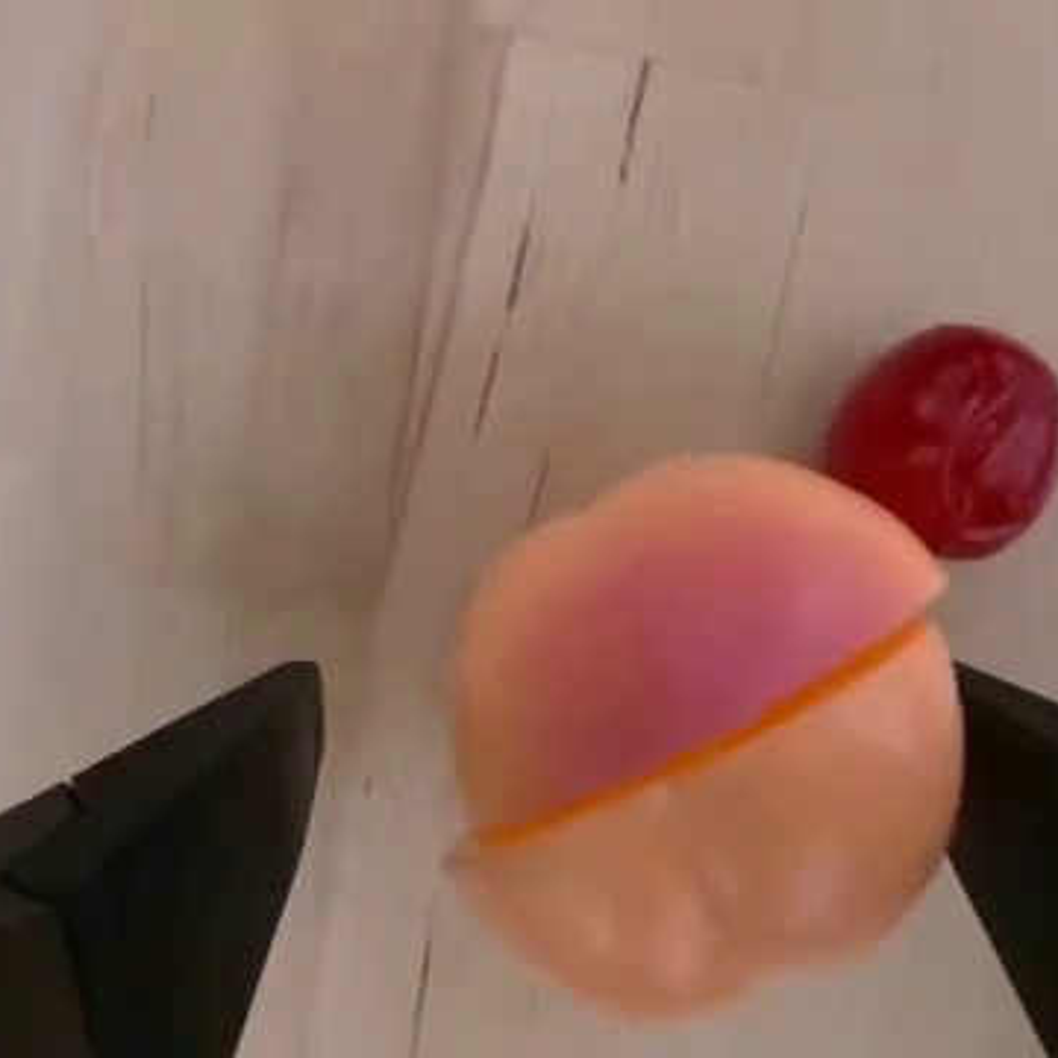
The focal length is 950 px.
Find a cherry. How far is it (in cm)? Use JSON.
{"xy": [950, 427], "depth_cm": 10.2}
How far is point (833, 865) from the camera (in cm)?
8.0
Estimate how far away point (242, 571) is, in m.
0.12
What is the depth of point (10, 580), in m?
0.12
